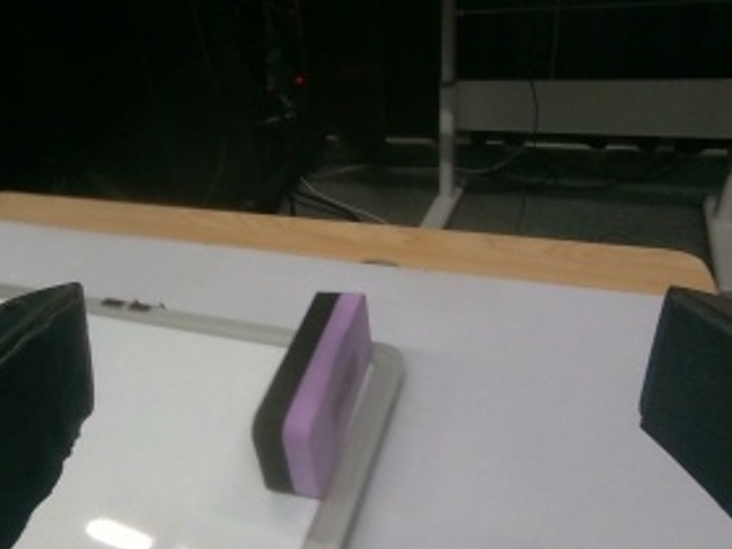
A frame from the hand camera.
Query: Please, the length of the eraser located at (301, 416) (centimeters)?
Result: 10.7
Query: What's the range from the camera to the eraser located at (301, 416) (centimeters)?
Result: 25.3
